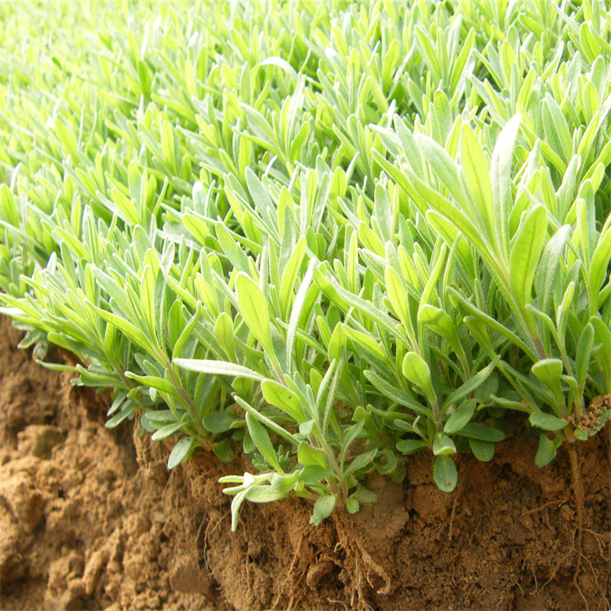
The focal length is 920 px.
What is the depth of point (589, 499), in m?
0.292
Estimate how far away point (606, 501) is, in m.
0.292
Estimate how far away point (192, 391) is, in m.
0.324
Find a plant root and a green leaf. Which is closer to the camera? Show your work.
Plant root: pixel (578, 509), depth ≈ 28.7 cm
Green leaf: pixel (503, 179), depth ≈ 24.3 cm
Depths: 24.3 < 28.7
Closer: green leaf
